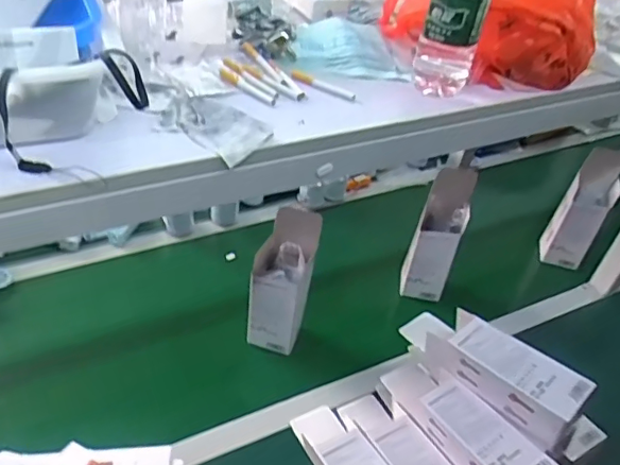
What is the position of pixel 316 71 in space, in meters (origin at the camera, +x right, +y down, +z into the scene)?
(0.008, -0.185, 0.685)

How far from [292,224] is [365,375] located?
0.278m

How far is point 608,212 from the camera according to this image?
40.98 inches

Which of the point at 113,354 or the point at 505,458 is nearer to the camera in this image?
the point at 505,458

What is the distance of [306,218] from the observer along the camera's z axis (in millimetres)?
866

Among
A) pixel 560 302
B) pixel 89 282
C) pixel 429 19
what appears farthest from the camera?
pixel 560 302

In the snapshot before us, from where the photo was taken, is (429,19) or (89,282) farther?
(89,282)

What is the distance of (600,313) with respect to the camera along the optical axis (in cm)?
116.1

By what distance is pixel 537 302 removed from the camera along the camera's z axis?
51.01 inches

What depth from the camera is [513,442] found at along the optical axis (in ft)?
2.401

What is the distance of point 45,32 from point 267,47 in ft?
0.898

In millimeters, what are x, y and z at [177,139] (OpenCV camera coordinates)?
(-124, -87, 555)

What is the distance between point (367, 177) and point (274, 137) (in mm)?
716

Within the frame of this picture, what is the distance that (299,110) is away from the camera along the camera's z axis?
2.029ft

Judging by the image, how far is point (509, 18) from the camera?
660 millimetres

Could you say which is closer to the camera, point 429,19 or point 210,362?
point 429,19

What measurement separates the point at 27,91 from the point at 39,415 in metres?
0.752

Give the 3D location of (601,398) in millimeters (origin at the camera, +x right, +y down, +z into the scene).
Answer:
(587, 335, 1234)

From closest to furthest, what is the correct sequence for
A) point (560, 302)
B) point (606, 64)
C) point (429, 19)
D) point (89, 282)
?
point (429, 19)
point (606, 64)
point (89, 282)
point (560, 302)

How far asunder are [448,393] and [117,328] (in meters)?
0.649

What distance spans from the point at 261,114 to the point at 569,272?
0.819 meters

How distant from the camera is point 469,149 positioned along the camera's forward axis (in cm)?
131.8

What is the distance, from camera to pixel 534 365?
2.418ft
